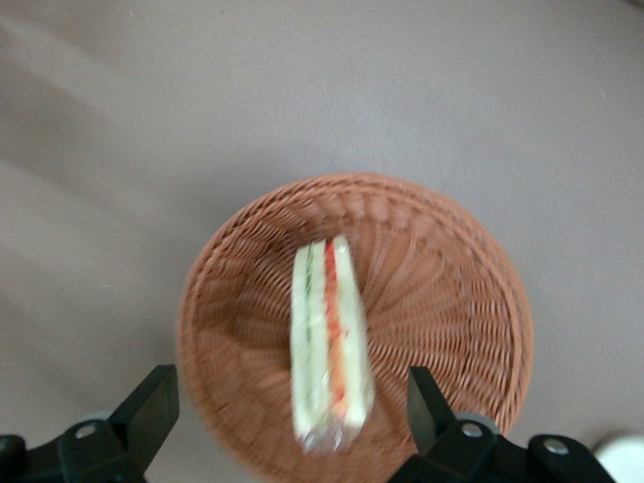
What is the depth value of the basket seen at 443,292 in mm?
Close to 350 millimetres.

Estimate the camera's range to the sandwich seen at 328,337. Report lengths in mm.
It's 280 millimetres away.

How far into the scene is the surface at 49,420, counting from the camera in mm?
418 millimetres from the camera.

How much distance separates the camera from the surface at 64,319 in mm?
Depth: 398 millimetres.

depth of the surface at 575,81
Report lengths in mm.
326 millimetres from the camera.

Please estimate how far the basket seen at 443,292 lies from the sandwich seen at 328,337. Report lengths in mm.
127 millimetres or so.

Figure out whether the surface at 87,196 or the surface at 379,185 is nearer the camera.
The surface at 379,185 is nearer the lens.

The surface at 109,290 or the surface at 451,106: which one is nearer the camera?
The nearer one is the surface at 451,106.

